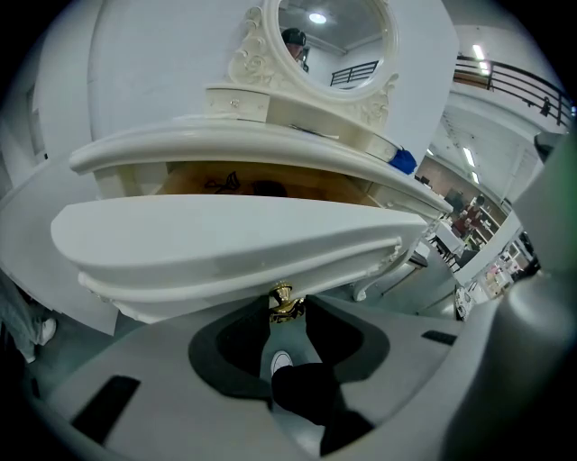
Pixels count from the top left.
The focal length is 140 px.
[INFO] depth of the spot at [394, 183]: 20.1 centimeters
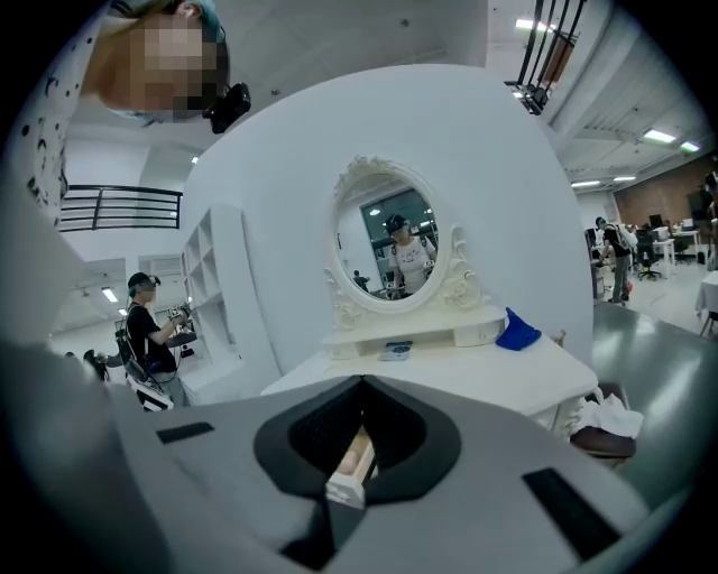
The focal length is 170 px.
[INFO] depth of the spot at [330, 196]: 73.8 centimeters
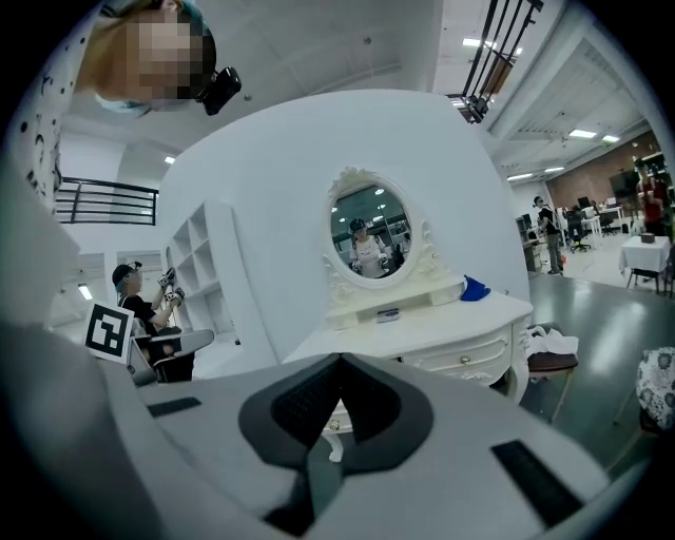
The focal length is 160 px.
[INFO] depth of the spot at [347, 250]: 92.1 centimeters
